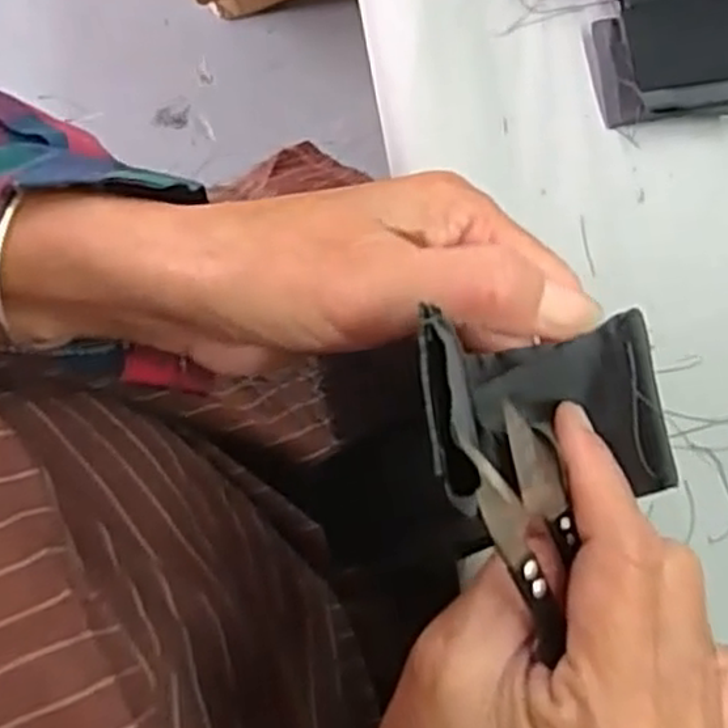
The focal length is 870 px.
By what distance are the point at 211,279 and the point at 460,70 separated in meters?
0.171

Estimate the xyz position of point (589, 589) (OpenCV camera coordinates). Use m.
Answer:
(0.051, 0.048, 0.197)

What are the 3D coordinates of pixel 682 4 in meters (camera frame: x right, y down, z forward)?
(0.129, -0.146, 0.322)

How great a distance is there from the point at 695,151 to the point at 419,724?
0.235 metres

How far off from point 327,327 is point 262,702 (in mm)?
175

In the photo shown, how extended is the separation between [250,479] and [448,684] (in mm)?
203

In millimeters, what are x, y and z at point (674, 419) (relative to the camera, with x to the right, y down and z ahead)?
(117, 20, 322)

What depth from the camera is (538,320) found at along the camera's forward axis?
207 millimetres

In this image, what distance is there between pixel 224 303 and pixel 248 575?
0.165 metres

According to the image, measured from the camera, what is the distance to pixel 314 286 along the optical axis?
0.216m

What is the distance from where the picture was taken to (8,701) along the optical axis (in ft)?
0.700

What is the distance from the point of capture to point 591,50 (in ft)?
1.105

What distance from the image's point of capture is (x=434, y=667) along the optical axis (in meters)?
0.213

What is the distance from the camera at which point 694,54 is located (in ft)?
1.043

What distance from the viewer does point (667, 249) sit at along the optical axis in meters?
0.330

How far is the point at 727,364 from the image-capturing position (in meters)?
0.321

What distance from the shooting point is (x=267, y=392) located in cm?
41.6
